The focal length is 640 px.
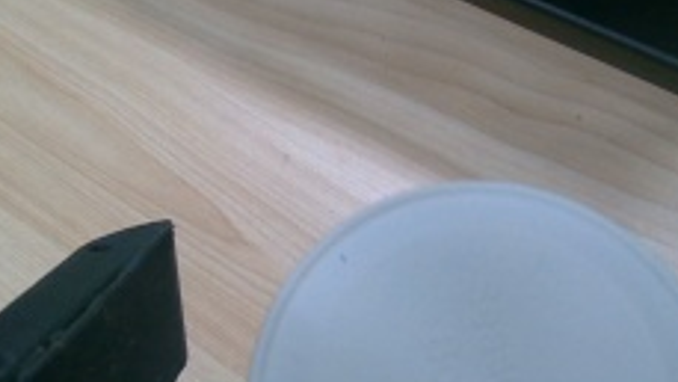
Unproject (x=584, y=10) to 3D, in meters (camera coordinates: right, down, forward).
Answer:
(0.108, -0.079, 0.275)

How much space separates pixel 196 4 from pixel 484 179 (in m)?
0.165

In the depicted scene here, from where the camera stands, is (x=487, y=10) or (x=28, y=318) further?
(x=487, y=10)

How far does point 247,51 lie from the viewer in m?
0.301

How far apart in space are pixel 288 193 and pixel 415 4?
11.7cm

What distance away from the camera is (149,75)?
29.9 centimetres

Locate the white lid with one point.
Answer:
(492,377)

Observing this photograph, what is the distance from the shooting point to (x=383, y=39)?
0.977 ft

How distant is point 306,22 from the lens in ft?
1.008

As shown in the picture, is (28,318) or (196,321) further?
(196,321)

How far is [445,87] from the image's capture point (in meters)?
0.280

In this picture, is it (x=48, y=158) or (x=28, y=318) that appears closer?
(x=28, y=318)

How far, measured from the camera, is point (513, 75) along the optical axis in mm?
280

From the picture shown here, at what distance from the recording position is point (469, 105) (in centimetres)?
27.4

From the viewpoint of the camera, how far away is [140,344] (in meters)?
0.083

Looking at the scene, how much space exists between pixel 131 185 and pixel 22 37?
4.20 inches

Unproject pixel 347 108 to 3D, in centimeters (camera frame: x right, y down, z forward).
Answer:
(0.5, -3.6, 28.0)

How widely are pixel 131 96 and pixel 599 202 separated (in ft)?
0.669
